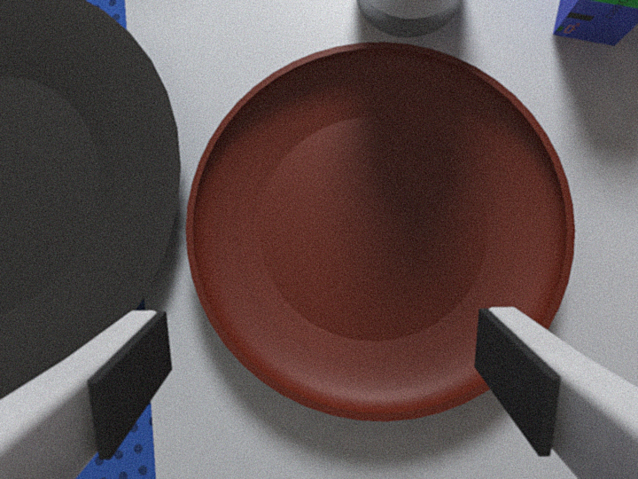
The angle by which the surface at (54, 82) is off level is 18 deg.
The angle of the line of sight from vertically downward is 10 deg.
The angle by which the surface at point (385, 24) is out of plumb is 0 deg.
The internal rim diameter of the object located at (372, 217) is 0.176 metres.
